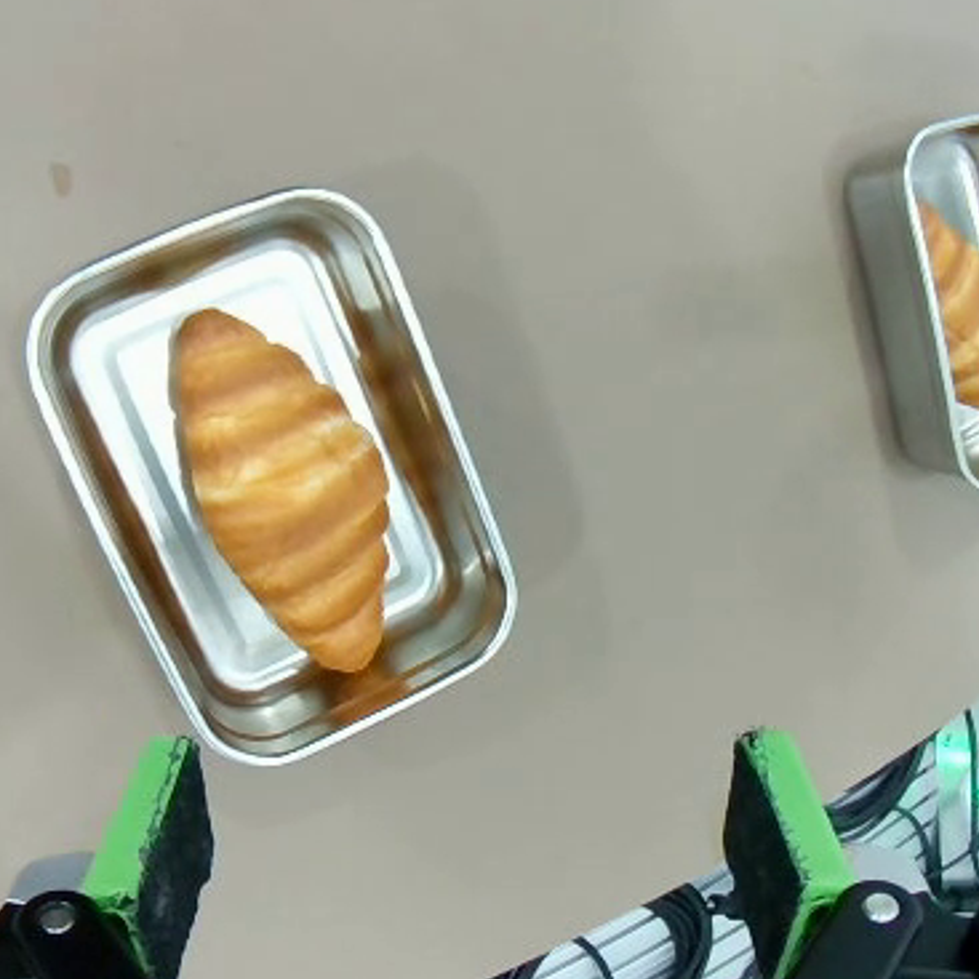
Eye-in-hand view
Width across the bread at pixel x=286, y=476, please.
6.5 centimetres
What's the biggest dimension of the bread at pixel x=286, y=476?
12.4 centimetres
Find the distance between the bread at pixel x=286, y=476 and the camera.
32.8 centimetres
